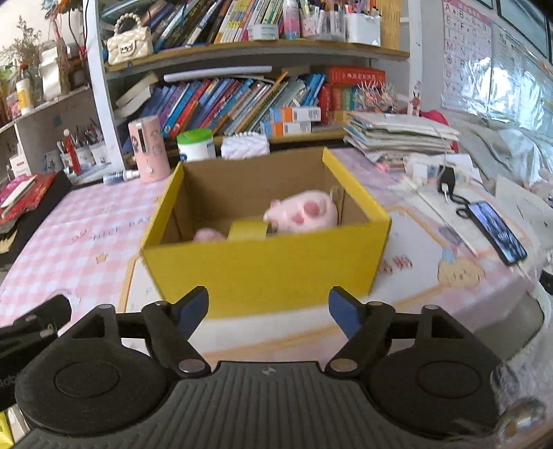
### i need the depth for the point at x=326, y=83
29.2in

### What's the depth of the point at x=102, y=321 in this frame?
2.8in

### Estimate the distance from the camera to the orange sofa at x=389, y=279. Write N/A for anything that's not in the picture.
N/A

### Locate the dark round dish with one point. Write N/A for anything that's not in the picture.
N/A

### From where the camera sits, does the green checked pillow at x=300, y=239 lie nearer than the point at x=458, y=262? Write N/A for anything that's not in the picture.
N/A

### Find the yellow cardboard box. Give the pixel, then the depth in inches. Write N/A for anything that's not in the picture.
x=270, y=273, 10.1in

